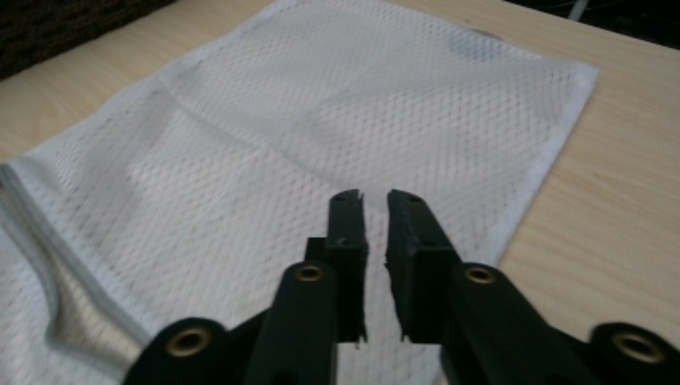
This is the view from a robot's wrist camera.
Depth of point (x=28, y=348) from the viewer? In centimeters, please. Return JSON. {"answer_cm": 16.0}
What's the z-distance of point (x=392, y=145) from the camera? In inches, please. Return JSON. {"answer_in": 9.0}
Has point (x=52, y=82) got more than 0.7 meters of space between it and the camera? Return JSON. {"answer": false}
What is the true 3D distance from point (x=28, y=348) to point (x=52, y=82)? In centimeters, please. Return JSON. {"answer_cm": 22.2}
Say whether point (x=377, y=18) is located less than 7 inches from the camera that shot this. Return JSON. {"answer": false}
